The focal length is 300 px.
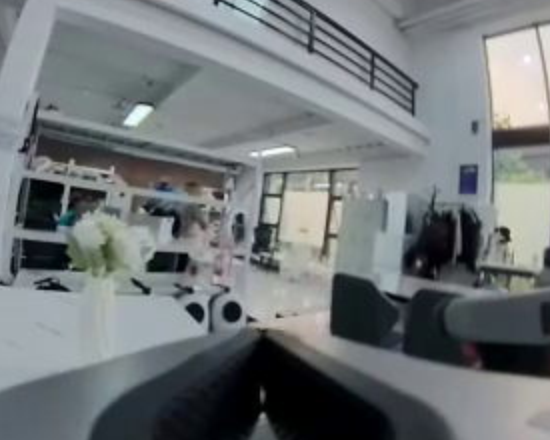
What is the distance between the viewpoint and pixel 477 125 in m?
4.278

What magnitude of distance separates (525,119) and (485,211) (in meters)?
1.615

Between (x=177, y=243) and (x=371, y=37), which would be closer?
(x=177, y=243)

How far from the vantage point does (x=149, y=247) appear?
53.3 centimetres

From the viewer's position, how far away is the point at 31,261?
2.223 meters

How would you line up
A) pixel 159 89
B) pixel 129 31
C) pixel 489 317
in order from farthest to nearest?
pixel 159 89, pixel 129 31, pixel 489 317

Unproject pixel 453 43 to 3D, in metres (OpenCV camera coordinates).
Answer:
(3.277, -3.104, 4.502)

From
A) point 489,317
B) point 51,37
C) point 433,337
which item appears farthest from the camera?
point 51,37

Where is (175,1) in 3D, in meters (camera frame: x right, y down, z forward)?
(-0.787, -1.738, 1.960)

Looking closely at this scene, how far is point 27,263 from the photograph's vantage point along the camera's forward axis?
87.00 inches

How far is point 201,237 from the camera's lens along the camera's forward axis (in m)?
2.961

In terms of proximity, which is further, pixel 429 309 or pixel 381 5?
pixel 381 5

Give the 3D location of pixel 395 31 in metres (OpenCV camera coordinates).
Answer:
(2.244, -3.385, 4.702)

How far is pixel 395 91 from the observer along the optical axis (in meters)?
4.536

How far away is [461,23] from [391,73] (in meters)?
1.817

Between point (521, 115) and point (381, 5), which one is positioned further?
point (381, 5)

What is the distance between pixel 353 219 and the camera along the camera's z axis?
5.506 metres

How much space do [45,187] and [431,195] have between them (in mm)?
7166

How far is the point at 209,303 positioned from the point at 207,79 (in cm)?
230.8

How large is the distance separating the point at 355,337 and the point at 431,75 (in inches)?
200.64

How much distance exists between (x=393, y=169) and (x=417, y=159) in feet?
1.552

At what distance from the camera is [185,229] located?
9.519 feet

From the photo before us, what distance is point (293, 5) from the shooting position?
10.337ft
